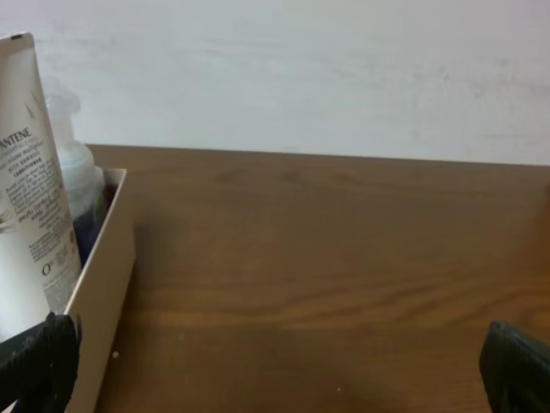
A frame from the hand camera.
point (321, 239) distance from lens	437 millimetres
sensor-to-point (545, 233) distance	489 millimetres
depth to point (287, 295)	359 millimetres
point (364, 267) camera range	402 millimetres
